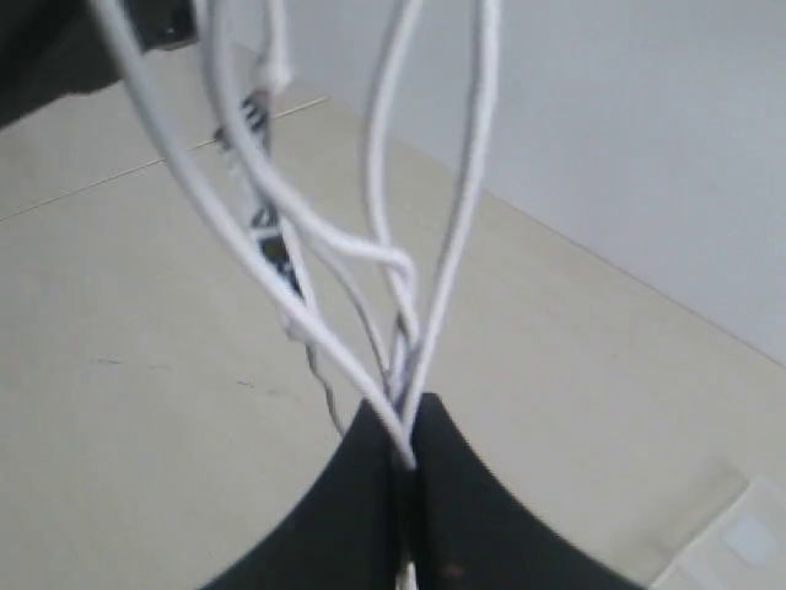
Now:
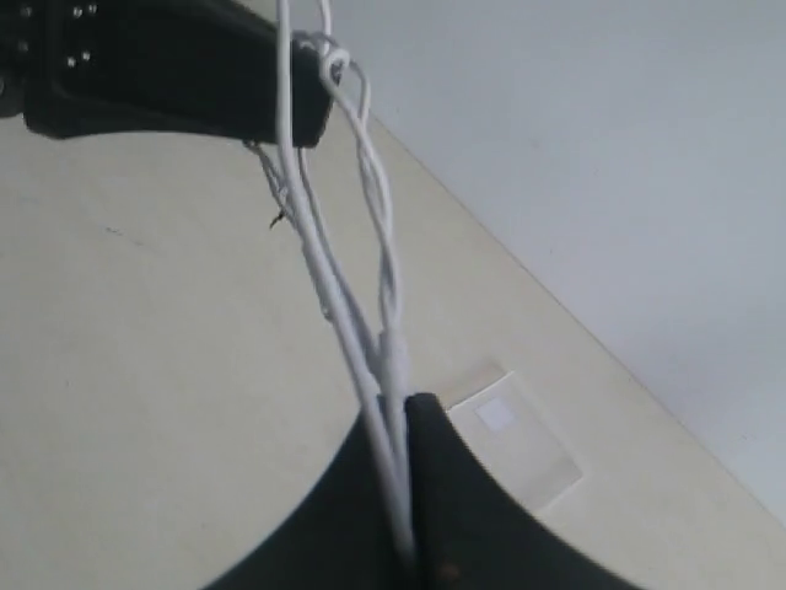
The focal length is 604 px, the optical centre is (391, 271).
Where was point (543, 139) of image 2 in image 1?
[718, 172]
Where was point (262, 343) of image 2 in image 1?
hidden
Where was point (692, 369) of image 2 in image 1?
out of view
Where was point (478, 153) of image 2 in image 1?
[631, 207]
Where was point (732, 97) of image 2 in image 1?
out of view
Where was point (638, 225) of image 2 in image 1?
out of view
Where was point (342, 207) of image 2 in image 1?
[482, 303]
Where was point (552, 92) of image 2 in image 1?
[717, 115]
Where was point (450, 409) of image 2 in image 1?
[688, 545]
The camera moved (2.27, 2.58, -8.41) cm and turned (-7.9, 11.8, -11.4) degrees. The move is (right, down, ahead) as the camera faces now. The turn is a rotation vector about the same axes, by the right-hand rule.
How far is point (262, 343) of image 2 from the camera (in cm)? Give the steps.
In image 1: hidden, so can't triangulate
Depth by eye: about 53.0 cm
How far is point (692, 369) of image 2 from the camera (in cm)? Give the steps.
In image 1: out of view, so can't triangulate
Depth by eye: about 57.3 cm
